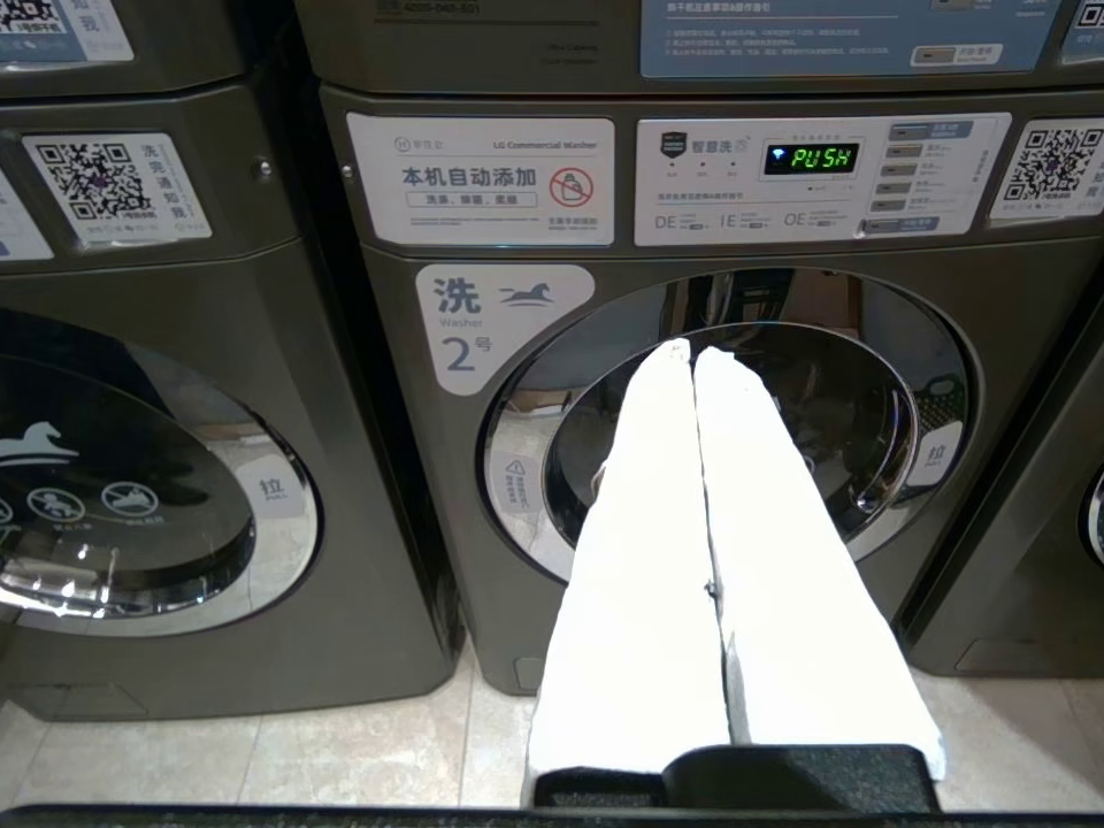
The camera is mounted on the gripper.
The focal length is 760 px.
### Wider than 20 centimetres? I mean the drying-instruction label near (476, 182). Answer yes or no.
no

